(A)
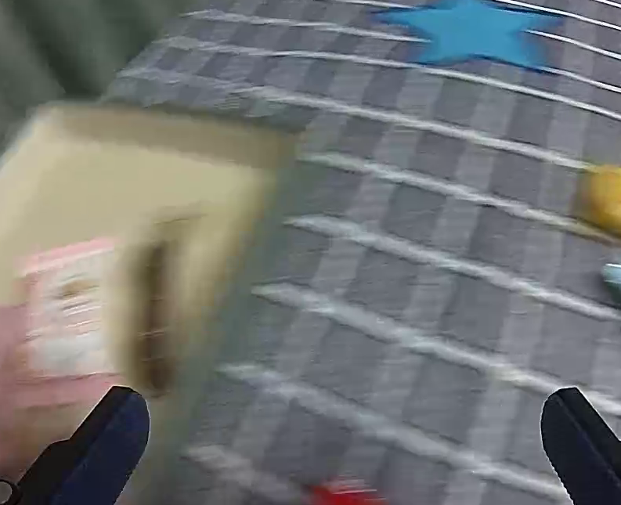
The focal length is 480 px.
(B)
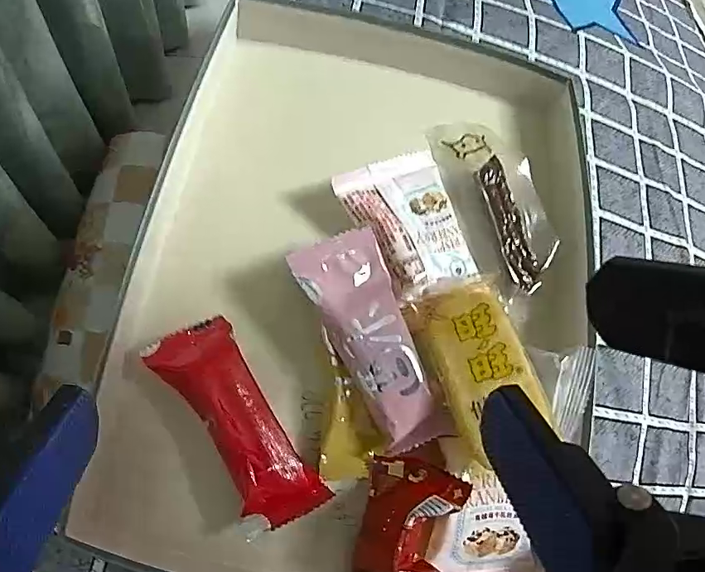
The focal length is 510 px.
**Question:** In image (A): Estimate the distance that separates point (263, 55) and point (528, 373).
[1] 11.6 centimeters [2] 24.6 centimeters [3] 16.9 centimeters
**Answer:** 2

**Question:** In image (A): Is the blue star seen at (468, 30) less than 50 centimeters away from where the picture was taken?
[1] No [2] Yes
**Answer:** 2

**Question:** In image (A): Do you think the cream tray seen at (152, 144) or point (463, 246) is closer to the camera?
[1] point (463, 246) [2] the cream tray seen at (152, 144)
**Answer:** 1

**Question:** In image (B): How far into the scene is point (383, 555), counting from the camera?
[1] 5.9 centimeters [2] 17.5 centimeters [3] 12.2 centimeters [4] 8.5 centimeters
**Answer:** 2

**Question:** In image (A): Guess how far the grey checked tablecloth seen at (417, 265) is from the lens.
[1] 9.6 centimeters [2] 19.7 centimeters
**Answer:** 2

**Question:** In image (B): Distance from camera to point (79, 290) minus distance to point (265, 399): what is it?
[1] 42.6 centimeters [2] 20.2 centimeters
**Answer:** 1

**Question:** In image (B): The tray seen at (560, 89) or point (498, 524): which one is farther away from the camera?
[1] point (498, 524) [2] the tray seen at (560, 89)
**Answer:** 2

